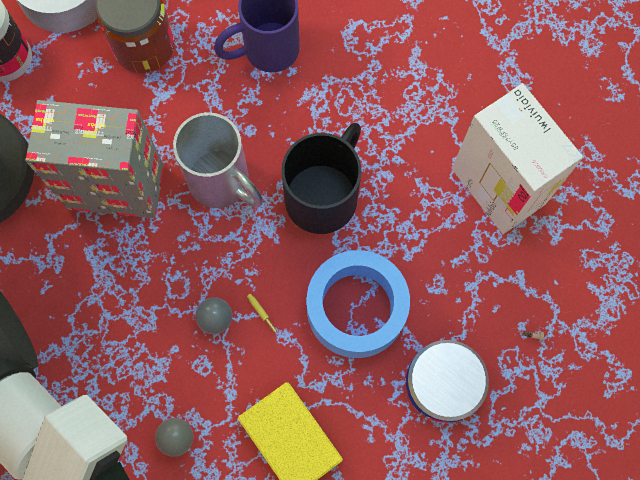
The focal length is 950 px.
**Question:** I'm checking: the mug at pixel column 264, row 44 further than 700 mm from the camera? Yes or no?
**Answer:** Yes.

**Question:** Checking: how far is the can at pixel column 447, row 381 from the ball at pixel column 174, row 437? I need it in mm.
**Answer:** 289

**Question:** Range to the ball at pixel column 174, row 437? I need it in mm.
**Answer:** 973

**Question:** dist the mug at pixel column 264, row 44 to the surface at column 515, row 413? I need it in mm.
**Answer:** 487

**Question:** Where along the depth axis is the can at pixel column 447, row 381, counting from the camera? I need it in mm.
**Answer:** 993

